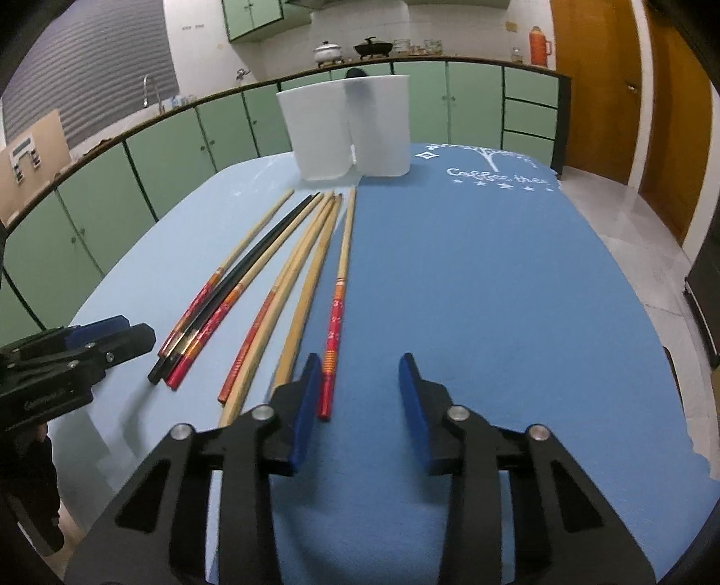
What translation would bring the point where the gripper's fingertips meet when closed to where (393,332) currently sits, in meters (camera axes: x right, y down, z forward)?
(0.017, -0.016, 0.018)

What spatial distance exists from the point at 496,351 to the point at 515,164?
0.320 metres

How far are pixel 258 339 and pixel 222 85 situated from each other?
2.669 m

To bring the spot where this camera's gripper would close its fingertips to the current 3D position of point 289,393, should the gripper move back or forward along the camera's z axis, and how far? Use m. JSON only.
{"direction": "back", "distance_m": 0.038}

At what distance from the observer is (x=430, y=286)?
169 millimetres

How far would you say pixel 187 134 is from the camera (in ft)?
3.774

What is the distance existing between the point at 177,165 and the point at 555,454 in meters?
1.740

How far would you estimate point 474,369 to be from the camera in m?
0.124

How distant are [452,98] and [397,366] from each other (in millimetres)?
1918

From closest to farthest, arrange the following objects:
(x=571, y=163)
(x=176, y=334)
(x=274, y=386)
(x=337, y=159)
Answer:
(x=274, y=386), (x=176, y=334), (x=337, y=159), (x=571, y=163)

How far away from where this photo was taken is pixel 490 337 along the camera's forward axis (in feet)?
0.445

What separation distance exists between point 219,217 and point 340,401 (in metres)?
0.276

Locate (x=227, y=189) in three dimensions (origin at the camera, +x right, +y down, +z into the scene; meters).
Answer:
(-0.205, -0.162, 0.368)

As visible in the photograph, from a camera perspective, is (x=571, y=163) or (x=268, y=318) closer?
(x=268, y=318)

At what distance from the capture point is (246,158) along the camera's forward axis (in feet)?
5.405

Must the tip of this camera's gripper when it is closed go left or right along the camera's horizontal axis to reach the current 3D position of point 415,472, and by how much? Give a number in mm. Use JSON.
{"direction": "right", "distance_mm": 21}

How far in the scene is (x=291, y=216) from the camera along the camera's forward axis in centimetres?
25.4

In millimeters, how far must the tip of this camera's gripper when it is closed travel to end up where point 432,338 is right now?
40

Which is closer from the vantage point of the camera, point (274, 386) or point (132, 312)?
point (274, 386)

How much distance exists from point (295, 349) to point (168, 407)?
0.089 meters

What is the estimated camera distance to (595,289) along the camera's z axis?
14.6 cm

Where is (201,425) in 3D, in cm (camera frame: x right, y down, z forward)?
(-8.3, 6.9, 11.5)

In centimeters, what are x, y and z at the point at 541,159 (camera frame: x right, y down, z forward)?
(123.1, -91.9, 142.4)

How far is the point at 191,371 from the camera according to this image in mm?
141

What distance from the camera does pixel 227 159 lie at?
148.4 centimetres

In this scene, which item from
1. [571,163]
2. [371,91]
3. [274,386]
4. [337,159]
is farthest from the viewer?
[571,163]

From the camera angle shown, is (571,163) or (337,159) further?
(571,163)
